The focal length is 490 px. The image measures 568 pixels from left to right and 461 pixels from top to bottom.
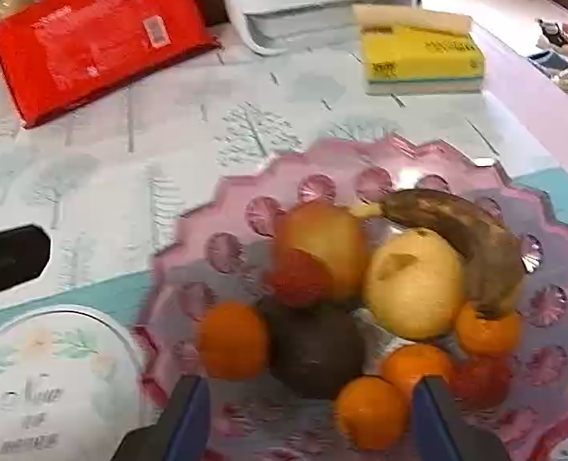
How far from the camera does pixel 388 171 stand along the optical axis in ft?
1.171

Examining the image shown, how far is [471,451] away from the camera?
82 mm

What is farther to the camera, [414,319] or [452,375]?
[414,319]

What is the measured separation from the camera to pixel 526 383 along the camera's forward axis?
23.9 centimetres

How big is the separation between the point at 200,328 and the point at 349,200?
0.157 meters

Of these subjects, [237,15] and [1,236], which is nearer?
[1,236]

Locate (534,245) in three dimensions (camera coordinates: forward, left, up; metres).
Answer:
(0.289, -0.162, -0.008)

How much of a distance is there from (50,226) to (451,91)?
44.9 cm

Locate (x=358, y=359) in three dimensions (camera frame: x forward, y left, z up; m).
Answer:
(0.264, -0.041, -0.072)

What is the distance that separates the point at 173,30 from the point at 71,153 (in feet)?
0.720

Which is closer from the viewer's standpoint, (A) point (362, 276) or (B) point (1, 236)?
(B) point (1, 236)

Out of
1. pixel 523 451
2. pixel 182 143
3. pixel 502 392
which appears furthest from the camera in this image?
pixel 182 143

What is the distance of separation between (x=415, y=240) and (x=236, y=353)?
0.128 meters

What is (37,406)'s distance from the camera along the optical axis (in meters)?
0.313

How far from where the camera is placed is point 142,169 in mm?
490

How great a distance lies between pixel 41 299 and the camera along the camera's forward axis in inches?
15.19

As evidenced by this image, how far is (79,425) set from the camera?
0.300 metres

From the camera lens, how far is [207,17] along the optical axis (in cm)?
72.1

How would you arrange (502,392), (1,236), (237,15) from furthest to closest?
(237,15), (502,392), (1,236)

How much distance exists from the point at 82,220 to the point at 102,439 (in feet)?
0.754

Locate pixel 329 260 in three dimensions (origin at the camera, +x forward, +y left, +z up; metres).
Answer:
(0.289, -0.027, -0.018)

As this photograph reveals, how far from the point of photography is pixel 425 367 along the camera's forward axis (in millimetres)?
252

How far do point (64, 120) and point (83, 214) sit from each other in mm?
225
